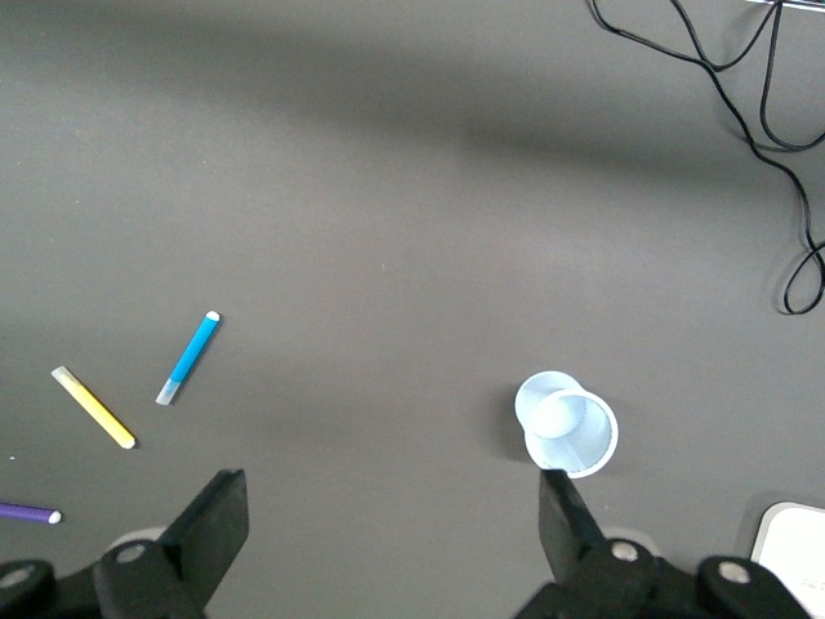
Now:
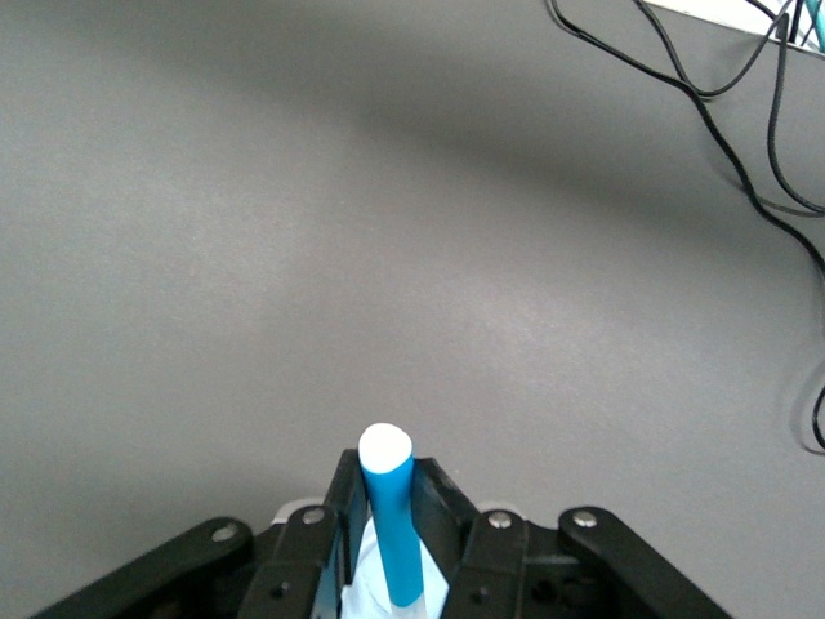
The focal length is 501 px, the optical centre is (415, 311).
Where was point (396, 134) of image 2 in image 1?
[495, 148]
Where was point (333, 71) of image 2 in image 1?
[442, 107]
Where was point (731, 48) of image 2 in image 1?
[741, 17]
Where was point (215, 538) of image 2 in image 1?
on the gripper
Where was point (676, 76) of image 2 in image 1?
[696, 56]
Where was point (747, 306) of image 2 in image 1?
[745, 227]
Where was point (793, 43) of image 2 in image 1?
[793, 2]
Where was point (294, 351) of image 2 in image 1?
[460, 306]
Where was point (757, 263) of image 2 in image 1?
[754, 195]
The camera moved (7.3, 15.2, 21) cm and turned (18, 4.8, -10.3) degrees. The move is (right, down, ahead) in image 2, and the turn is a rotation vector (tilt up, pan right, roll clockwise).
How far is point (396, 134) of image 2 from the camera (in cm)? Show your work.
Same point in image 1: (495, 148)
Lens distortion: small
Without the rotation = (495, 148) rotated by (-18, -4.8, 10.3) degrees = (462, 323)
Shift in y = 323 - 134 = 189 px
Pixels from centre = 323 - 311 = 12 px
Depth = (focal length · move down - pixels from centre · move ahead) / shift = (501 · 15.2 - 12 · 21) / 189 = (7615.2 - 252) / 189 = 7363.2 / 189 = 39.0 cm
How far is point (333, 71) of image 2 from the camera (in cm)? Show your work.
Same point in image 1: (442, 107)
Lens distortion: small
Without the rotation = (442, 107) rotated by (-18, -4.8, 10.3) degrees = (419, 278)
Shift in y = 278 - 71 = 207 px
Pixels from centre = 278 - 311 = -33 px
Depth = (focal length · move down - pixels from centre · move ahead) / shift = (501 · 15.2 - (-33) · 21) / 207 = (7615.2 - (-693)) / 207 = 8308.2 / 207 = 40.1 cm
